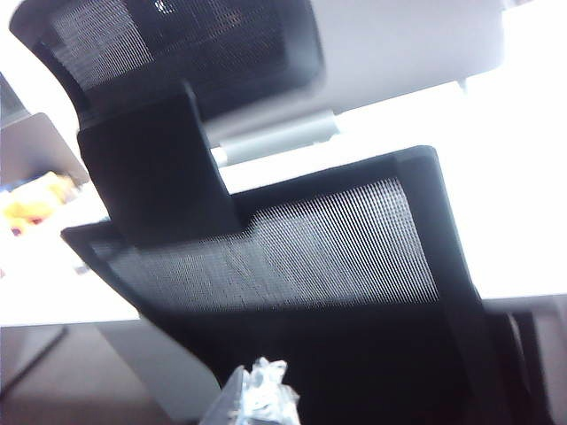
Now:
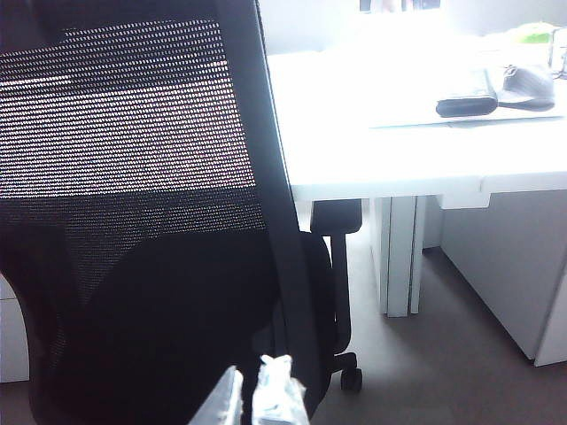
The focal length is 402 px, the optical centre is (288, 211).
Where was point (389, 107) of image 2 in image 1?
out of view
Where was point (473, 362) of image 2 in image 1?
out of view
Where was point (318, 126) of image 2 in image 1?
[488, 201]
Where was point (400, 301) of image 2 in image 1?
out of view
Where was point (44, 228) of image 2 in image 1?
[238, 341]
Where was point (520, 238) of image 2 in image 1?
out of view
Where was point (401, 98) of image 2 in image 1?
out of view
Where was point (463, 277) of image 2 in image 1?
out of view
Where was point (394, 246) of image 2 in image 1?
out of view
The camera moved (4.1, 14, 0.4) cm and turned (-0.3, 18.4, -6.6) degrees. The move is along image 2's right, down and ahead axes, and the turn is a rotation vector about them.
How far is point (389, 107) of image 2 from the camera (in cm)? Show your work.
In image 1: out of view, so can't triangulate
Depth by eye ≈ 67.7 cm
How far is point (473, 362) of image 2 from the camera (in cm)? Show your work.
In image 1: out of view, so can't triangulate
Depth by eye ≈ 107.1 cm
